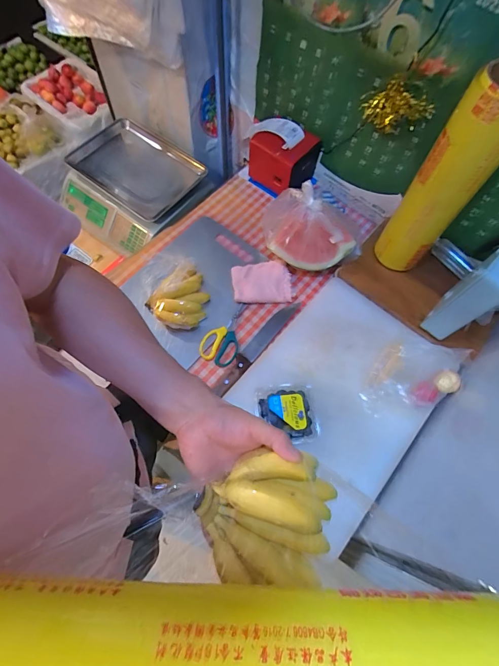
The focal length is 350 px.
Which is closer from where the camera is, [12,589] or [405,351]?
[12,589]

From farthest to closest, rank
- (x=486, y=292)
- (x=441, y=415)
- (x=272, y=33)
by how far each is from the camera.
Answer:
(x=272, y=33) → (x=441, y=415) → (x=486, y=292)

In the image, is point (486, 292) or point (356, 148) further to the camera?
point (356, 148)

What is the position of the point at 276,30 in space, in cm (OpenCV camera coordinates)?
(5.4, -60.9, 70.3)

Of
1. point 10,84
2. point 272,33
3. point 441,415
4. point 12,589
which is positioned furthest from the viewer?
point 10,84

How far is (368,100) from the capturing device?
60.8cm

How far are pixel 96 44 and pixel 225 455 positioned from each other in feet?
3.608

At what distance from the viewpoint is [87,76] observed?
4.983 ft

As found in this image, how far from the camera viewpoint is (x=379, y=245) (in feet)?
2.420

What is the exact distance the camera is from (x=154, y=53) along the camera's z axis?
779mm

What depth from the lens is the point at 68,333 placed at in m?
0.372

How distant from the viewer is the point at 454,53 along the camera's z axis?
53.1 centimetres

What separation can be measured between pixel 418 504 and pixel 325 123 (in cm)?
77.0

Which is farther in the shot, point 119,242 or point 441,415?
point 119,242

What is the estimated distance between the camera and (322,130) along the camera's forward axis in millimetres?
783

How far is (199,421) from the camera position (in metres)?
0.370

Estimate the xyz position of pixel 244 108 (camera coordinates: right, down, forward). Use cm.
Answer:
(-1.3, -58.5, 91.0)

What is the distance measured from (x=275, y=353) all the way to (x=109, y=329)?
0.380m

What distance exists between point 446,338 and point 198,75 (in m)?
0.868

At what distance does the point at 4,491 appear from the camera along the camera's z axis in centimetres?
25.1

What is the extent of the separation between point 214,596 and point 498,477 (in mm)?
534

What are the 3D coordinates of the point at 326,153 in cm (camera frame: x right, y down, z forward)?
(18.1, -41.8, 81.5)

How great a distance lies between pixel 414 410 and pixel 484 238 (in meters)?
0.386
